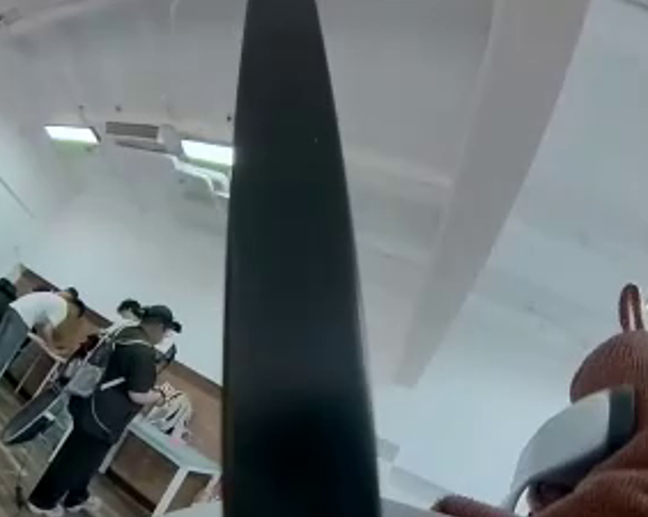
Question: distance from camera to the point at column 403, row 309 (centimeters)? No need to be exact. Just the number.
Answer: 367

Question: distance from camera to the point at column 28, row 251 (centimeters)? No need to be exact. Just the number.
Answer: 476

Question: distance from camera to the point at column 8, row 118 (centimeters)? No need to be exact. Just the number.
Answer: 416

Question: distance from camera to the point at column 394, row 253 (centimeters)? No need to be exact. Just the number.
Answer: 388

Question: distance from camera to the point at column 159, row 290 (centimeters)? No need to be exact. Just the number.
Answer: 416

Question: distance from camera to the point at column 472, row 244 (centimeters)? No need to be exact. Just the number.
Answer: 150

